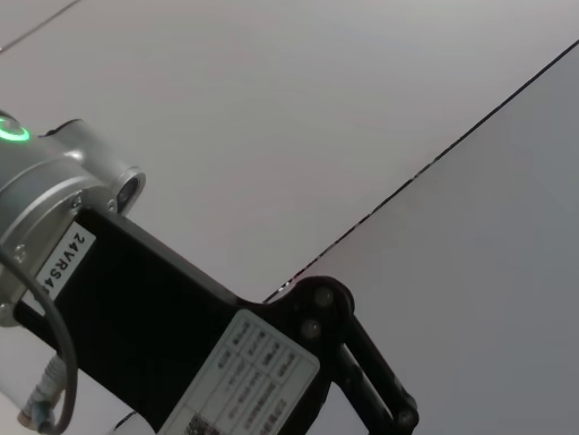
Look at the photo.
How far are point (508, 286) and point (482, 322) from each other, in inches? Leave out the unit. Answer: 1.9
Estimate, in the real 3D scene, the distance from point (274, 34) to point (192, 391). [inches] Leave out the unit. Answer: 23.4
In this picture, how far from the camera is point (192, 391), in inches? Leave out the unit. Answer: 8.3
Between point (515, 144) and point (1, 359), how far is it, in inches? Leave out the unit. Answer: 25.0
